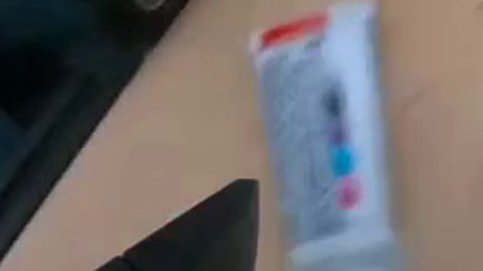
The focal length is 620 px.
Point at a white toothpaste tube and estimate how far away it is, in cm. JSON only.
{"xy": [316, 54], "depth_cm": 15.9}
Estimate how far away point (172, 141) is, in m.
0.17
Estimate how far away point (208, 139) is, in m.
0.17
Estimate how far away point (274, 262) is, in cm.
14.2
